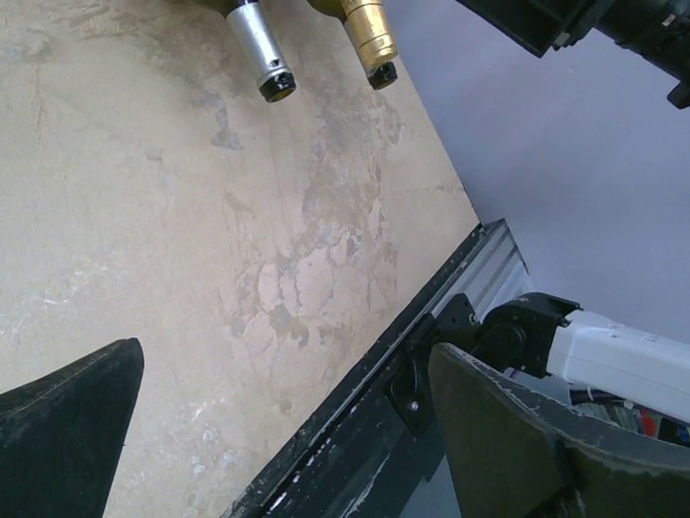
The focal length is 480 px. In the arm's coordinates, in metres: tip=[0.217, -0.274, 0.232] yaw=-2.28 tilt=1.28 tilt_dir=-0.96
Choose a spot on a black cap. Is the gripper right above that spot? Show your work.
Black cap: at (277, 86)
Where the gripper would land: (75, 399)
Offset right in the image ≈ 0.083 m
Offset up in the image ≈ 0.231 m
Image right, in the arm's axes = (cos(yaw), sin(yaw)) = (cos(-2.28), sin(-2.28)) = (-0.651, -0.759)
Image up, in the arm's axes = (-sin(yaw), cos(yaw)) = (0.759, -0.651)
Move = offset right * image right + offset up * image up = 0.083 * (-0.651, -0.759) + 0.231 * (0.759, -0.651) = (0.121, -0.213) m
New position = tip + move = (0.217, -0.274) + (0.121, -0.213) = (0.338, -0.487) m
Length of the move = sqrt(0.121^2 + (-0.213)^2) = 0.245 m
Lined up (within 0.02 m)? 0.245 >= 0.02, so no
